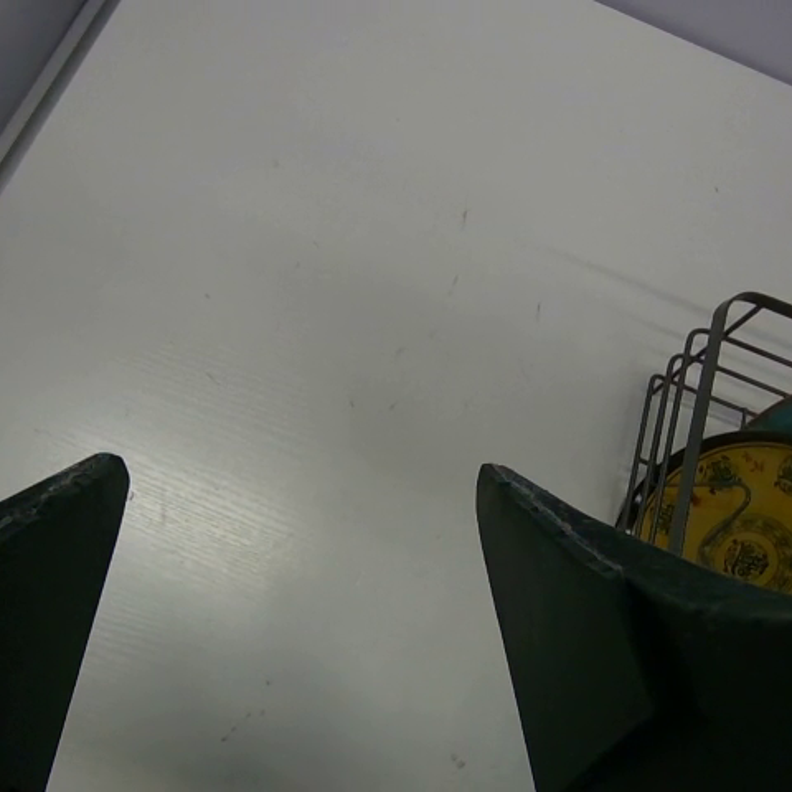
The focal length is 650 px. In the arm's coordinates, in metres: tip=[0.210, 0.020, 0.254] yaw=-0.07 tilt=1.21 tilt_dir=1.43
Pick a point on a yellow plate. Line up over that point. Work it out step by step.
Yellow plate: at (769, 523)
Spot straight below the gripper: (238, 559)
Gap right in the picture ≈ 0.285 m
Gap up in the picture ≈ 0.019 m
Picture right, in the arm's axes = (cos(yaw), sin(yaw)) = (cos(-0.07), sin(-0.07)) = (0.998, -0.070)
Picture up, in the arm's axes = (-sin(yaw), cos(yaw)) = (0.070, 0.998)
Move = gap right × picture right + gap up × picture up = 0.285 × (0.998, -0.070) + 0.019 × (0.070, 0.998) = (0.286, -0.001) m
New position = tip + move = (0.210, 0.020) + (0.286, -0.001) = (0.496, 0.019) m
Distance to move = √(0.286² + (-0.001)²) = 0.286 m
Already lined up (within 0.02 m)? 0.286 ≥ 0.02, so no
